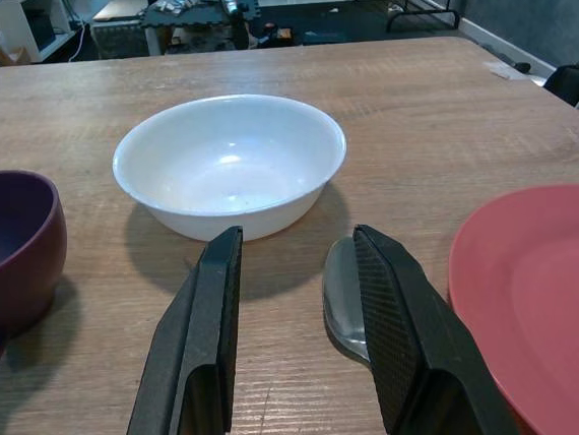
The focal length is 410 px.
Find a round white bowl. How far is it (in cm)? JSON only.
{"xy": [231, 162], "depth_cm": 33.6}
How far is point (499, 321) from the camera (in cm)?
19.9
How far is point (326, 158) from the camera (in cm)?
28.2
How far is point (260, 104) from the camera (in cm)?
33.9
